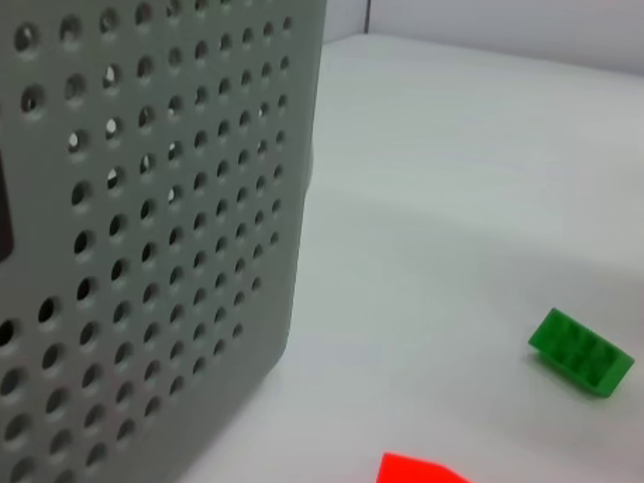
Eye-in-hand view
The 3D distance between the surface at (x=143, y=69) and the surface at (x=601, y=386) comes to 19.4 cm.
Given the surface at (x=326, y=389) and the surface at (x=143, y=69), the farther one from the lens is the surface at (x=326, y=389).
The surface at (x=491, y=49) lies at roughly 79.0 cm from the camera.
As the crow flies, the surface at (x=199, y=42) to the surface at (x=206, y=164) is 2.9 cm.
